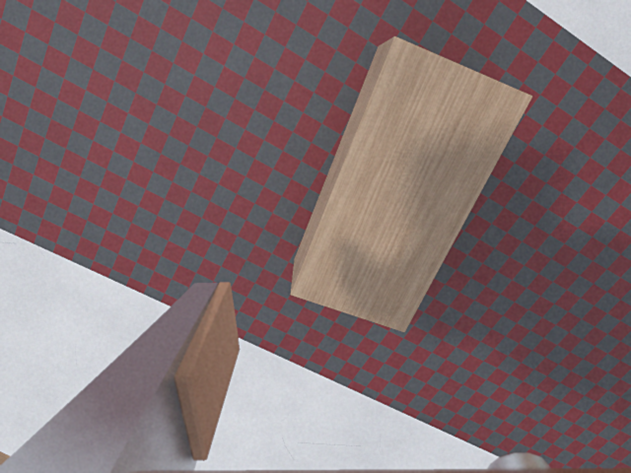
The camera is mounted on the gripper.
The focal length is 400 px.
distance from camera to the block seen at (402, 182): 0.163 metres.
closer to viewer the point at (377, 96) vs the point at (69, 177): The point at (377, 96).
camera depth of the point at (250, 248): 0.217 metres.
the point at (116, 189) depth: 0.205 metres.
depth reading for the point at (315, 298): 0.183 metres.
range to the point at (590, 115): 0.192 metres.
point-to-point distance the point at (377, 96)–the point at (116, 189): 0.141 metres.
